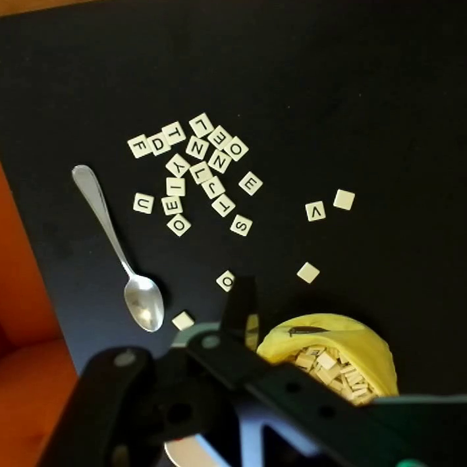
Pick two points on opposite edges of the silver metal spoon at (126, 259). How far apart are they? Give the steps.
True size ≈ 19.7 cm
Endpoints: (87, 166), (156, 330)
Size in pixels = √((156 − 87)² + (330 − 166)²) = 178 px
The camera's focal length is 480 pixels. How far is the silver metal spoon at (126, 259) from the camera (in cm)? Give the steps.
Depth = focal length × true size ÷ size in pixels = 480 × 19.7 ÷ 178 = 53.1 cm
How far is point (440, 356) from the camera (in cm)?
57.9
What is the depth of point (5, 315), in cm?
110.3
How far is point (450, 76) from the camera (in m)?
0.47
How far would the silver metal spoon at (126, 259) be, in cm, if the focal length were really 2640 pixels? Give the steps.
Depth = focal length × true size ÷ size in pixels = 2640 × 19.7 ÷ 178 = 292.2 cm
